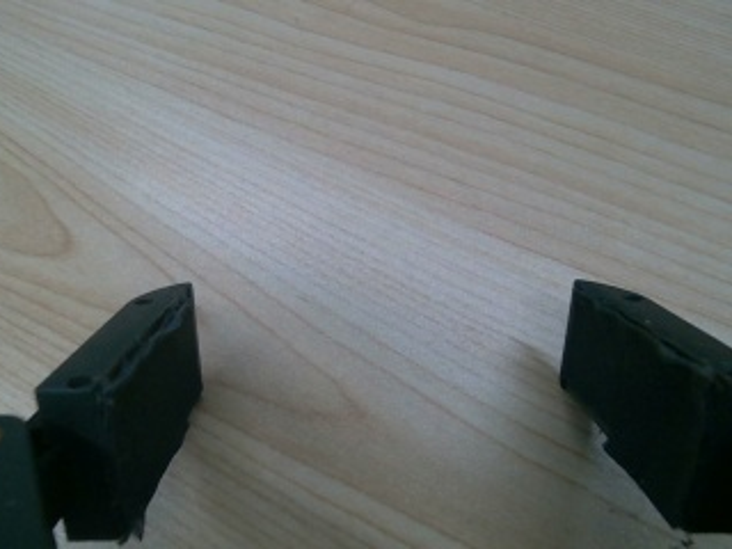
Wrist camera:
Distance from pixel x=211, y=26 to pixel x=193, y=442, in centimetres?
Approximately 13.1 cm

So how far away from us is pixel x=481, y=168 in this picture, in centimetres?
Approximately 13.7 cm

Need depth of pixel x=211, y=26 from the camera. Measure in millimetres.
Approximately 160 mm

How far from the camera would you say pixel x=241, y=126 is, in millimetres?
Approximately 138 mm

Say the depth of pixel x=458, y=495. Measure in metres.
Approximately 0.098 m

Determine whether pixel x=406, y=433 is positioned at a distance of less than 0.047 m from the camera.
No

